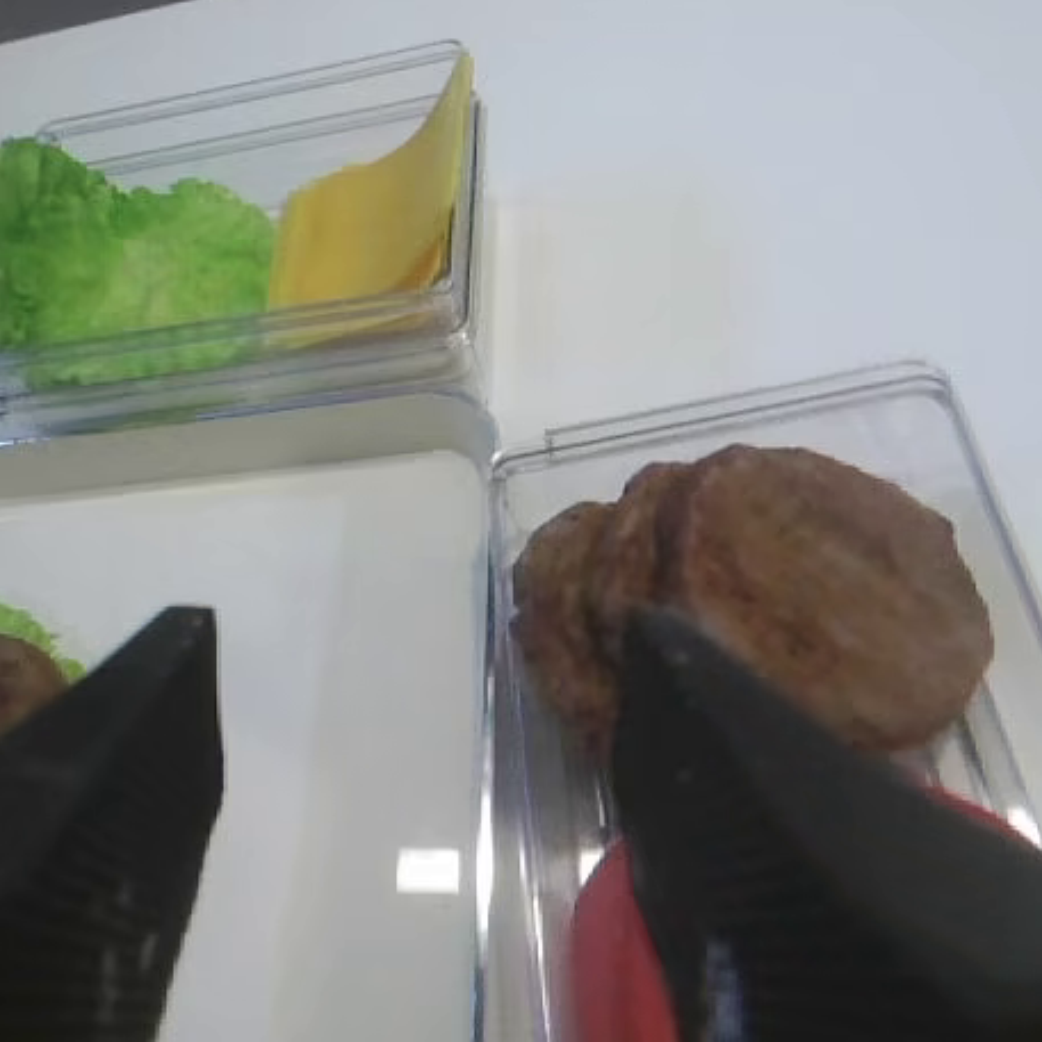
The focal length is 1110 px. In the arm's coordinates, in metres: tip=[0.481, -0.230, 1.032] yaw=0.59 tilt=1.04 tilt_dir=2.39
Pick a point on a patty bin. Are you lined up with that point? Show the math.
Patty bin: at (965, 470)
Spot straight below the gripper: (712, 1006)
Offset right in the picture ≈ 0.091 m
Offset up in the picture ≈ 0.125 m
Picture right, in the arm's axes = (cos(yaw), sin(yaw)) = (cos(0.59), sin(0.59)) = (0.831, 0.556)
Picture up, in the arm's axes = (-sin(yaw), cos(yaw)) = (-0.556, 0.831)
Move = offset right · picture right + offset up · picture up = 0.091 · (0.831, 0.556) + 0.125 · (-0.556, 0.831) = (0.006, 0.154) m
Goal = tip + move = (0.481, -0.230) + (0.006, 0.154) = (0.487, -0.076) m
Distance to move = √(0.006² + 0.154²) = 0.154 m
Lined up (within 0.02 m)? 0.154 ≥ 0.02, so no
